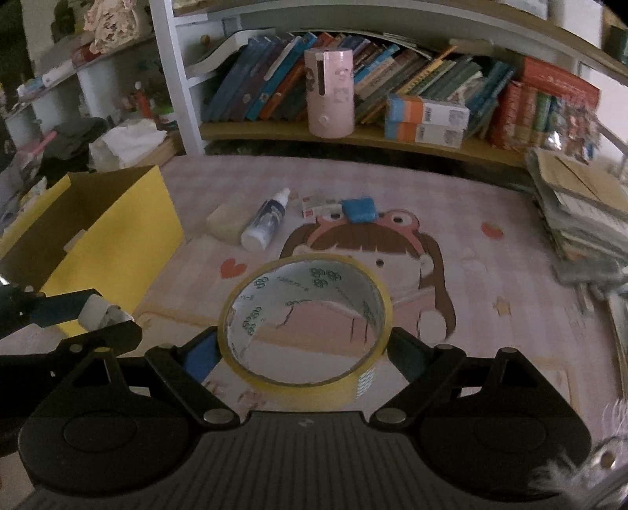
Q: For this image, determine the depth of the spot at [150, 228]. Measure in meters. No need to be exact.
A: about 0.32 m
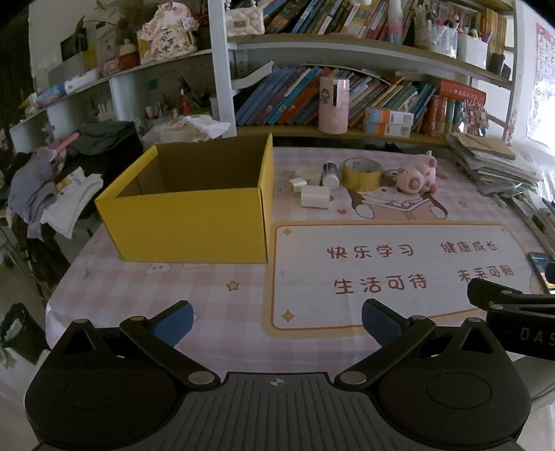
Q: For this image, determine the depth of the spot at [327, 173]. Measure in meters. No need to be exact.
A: about 0.50 m
